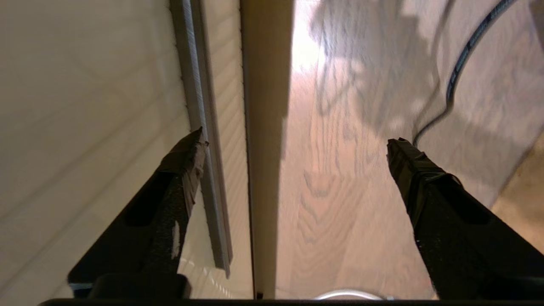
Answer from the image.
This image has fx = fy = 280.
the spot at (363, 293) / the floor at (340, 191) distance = 416 millimetres
